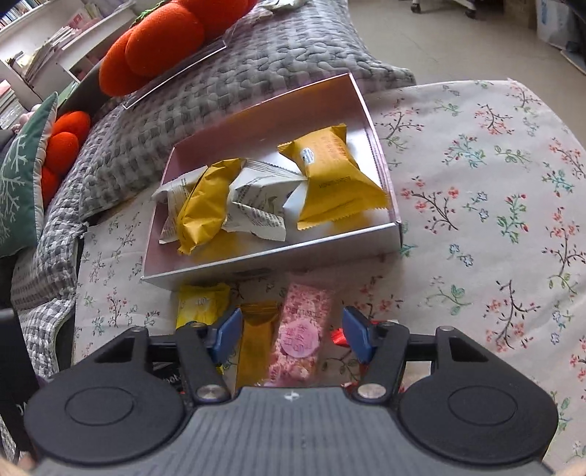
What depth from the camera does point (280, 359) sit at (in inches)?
6.52

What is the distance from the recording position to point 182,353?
0.07 metres

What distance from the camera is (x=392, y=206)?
0.580 ft

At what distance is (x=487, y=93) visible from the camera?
22.9cm

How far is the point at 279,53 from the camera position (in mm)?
286

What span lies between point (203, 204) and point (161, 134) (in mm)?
188

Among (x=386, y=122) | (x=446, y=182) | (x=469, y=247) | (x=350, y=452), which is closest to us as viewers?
(x=350, y=452)

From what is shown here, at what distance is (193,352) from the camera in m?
0.07

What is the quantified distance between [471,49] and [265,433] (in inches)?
51.19

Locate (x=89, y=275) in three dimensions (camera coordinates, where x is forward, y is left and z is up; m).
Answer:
(0.369, 0.340, -0.044)

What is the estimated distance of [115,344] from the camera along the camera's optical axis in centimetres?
6.9

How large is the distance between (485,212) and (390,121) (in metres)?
0.14

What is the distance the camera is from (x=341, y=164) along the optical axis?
0.653 ft

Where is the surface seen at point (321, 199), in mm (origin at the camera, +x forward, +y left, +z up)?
(205, -24, 38)

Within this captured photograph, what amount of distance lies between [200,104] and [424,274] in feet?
1.09

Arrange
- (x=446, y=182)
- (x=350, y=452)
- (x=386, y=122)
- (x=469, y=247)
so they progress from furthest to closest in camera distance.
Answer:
(x=386, y=122) > (x=446, y=182) > (x=469, y=247) > (x=350, y=452)

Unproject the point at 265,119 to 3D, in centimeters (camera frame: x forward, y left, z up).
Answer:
(30.0, 3.0, 15.5)

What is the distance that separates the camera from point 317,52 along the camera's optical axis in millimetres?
273

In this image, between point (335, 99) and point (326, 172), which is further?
point (335, 99)

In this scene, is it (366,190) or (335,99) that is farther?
(335,99)

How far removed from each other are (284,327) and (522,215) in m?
0.22

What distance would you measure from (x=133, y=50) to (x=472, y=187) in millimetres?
491
